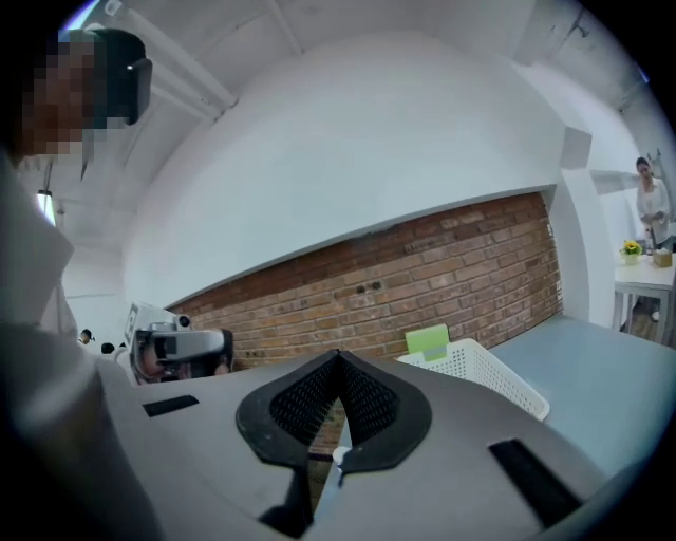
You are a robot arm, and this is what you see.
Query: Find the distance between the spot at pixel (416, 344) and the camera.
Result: Roughly 532 mm.
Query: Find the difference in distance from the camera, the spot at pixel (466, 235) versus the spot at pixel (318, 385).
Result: Roughly 503 mm.
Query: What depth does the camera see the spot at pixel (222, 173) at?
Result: Roughly 739 mm.
